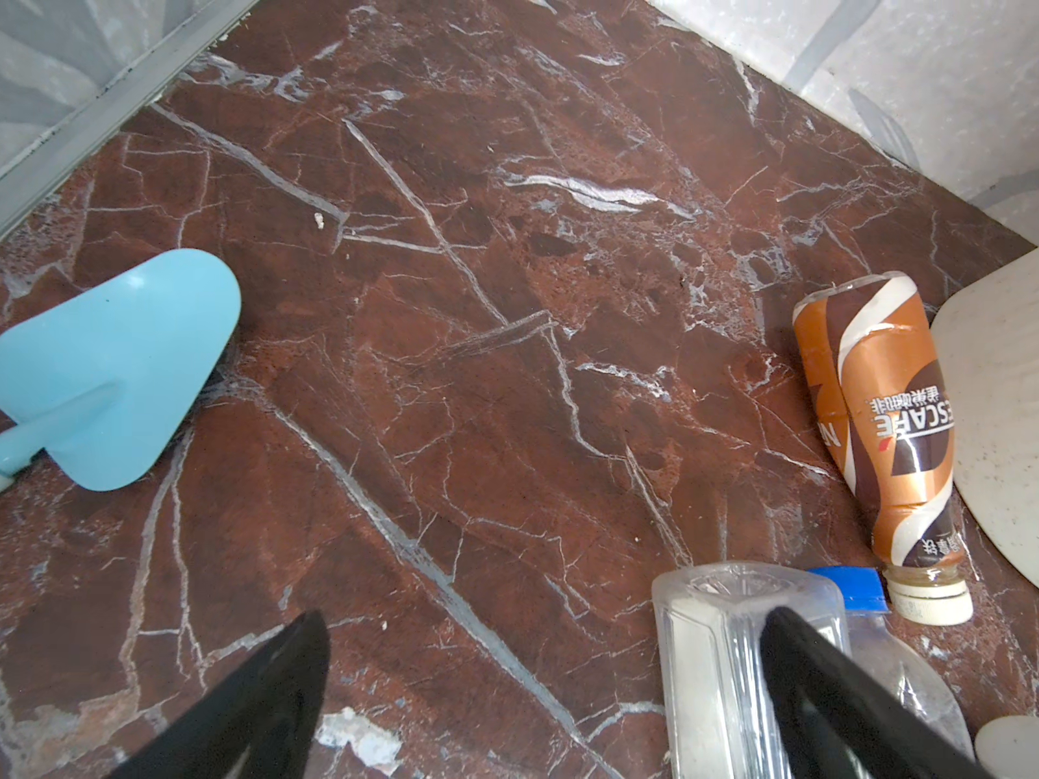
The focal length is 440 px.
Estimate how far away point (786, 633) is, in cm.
8.6
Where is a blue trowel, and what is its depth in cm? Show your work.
Location: (95, 374)
Endpoints: (34, 316), (118, 488)
Span in the image = √((118 - 34)² + (488 - 316)²) = 191 px
Actual span ≈ 7.2 cm
Depth = focal length × actual span / span in the image = 440 × 7.2 / 191 = 16.6 cm
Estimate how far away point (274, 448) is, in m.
0.19
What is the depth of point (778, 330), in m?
0.28
